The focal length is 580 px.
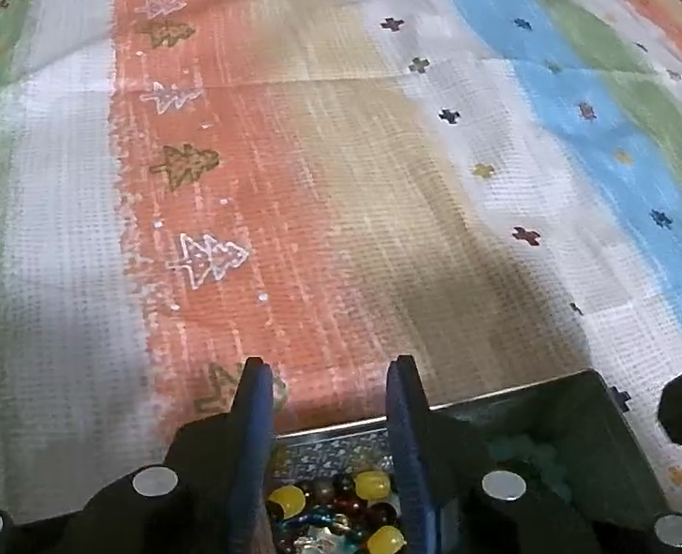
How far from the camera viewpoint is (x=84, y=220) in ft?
0.951

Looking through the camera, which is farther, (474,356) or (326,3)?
(326,3)

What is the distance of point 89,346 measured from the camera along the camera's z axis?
0.811 feet

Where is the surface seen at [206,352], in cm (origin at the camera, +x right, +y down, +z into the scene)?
(-6.2, 3.6, 26.0)

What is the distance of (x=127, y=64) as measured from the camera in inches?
14.36

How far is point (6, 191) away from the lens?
0.290m

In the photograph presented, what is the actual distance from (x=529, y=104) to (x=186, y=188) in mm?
277

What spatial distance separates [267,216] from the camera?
1.041 ft

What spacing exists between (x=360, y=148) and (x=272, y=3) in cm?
18.5

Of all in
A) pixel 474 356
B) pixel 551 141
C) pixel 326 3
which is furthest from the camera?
pixel 326 3

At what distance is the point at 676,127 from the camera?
1.543ft

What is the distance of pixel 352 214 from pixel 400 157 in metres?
0.064

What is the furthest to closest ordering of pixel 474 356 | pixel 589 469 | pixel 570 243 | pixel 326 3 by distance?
pixel 326 3 → pixel 570 243 → pixel 474 356 → pixel 589 469

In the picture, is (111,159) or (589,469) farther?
(111,159)

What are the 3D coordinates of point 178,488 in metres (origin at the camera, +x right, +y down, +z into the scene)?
(-0.023, 0.031, 0.077)

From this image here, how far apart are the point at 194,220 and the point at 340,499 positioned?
16.8 cm

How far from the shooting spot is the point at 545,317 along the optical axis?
1.005 feet

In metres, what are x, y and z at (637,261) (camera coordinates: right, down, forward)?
(0.197, -0.008, 0.348)

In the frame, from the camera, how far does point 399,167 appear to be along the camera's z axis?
360mm

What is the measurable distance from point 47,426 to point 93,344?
0.046m

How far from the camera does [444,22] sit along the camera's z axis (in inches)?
18.57

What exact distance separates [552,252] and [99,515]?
0.317 meters

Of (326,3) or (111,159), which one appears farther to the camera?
(326,3)
